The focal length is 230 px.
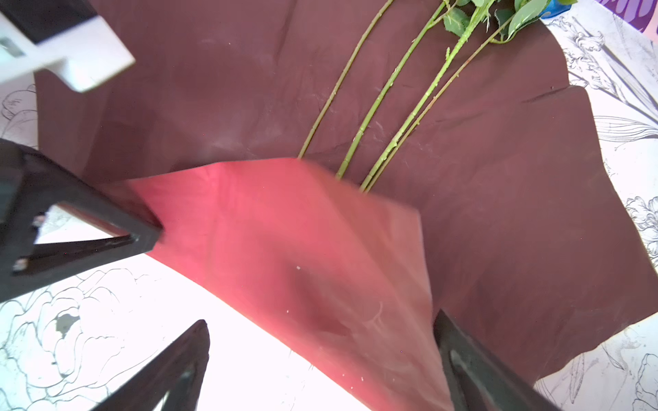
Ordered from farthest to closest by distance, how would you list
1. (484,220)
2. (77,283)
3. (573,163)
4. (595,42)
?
(595,42) → (573,163) → (484,220) → (77,283)

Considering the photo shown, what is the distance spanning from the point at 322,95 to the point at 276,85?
4.8 centimetres

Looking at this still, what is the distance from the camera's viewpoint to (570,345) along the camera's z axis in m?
0.23

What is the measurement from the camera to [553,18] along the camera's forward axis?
0.31 m

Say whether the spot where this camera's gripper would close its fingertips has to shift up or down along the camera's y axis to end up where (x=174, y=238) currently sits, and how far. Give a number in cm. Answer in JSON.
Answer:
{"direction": "up", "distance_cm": 2.0}

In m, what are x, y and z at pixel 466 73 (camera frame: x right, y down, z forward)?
(0.170, -0.140, 0.273)

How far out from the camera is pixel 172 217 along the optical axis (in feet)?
0.64

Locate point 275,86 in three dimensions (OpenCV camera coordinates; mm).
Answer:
(-48, -108, 234)

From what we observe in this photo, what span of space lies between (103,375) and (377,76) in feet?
1.13

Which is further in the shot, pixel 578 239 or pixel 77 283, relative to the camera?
pixel 578 239

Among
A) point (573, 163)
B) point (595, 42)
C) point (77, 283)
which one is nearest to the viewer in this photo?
point (77, 283)

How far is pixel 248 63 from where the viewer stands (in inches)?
9.23

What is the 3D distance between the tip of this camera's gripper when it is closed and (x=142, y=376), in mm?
58

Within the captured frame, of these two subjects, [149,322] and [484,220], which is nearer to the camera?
[149,322]

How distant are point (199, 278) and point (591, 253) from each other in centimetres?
39.9

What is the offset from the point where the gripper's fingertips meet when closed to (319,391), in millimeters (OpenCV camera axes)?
(-2, 97, 96)

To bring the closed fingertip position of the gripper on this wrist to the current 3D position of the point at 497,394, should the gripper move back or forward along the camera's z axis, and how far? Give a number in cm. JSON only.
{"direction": "back", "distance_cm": 3.0}

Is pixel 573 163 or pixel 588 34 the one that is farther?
pixel 588 34

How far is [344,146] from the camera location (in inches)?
9.15

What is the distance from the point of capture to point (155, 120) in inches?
8.30

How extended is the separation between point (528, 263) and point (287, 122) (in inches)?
11.08

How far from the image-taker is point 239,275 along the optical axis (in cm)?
19.6

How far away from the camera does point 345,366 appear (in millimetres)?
195

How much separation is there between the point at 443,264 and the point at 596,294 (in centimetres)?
17.5

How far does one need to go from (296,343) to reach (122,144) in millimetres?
221

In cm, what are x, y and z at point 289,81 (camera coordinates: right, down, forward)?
(-3.5, -11.4, 23.7)

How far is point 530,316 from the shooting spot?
22.8cm
